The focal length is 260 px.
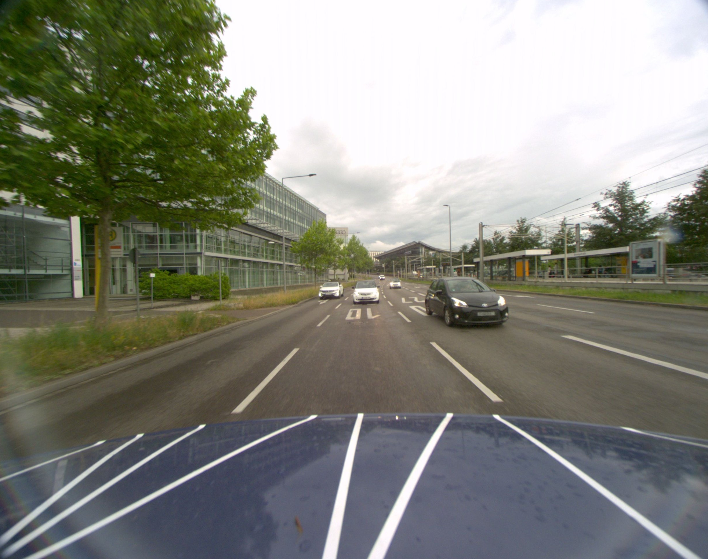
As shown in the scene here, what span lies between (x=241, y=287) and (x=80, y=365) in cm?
3141

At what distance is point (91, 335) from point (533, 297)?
20.3m

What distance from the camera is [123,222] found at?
9119mm

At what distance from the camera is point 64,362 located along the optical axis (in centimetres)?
505

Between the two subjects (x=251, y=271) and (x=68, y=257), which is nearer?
(x=68, y=257)

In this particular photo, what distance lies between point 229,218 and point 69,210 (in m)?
4.91

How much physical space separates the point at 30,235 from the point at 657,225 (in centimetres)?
7083

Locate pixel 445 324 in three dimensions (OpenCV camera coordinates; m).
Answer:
(2.84, 1.38, 8.09)

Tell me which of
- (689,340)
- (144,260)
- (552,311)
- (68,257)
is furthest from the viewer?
(144,260)

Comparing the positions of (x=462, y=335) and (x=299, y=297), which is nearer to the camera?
(x=462, y=335)

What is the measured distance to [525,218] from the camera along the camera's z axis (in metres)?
60.5

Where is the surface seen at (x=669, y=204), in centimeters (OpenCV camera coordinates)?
(3570, -850, 2893)

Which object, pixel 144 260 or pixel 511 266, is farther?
pixel 144 260

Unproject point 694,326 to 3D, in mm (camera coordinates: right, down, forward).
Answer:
(9468, 1296, 7059)

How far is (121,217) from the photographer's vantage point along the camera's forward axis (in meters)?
8.53

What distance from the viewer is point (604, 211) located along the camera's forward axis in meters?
39.1

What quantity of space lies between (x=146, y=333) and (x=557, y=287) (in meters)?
23.2

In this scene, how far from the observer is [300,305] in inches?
760

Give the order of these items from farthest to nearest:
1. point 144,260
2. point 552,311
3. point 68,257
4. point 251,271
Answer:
1. point 251,271
2. point 144,260
3. point 68,257
4. point 552,311

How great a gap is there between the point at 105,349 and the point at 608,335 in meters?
12.1

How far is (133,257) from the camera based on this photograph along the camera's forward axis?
1007 cm

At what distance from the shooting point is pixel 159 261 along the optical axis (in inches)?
1111

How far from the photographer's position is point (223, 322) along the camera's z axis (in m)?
10.5
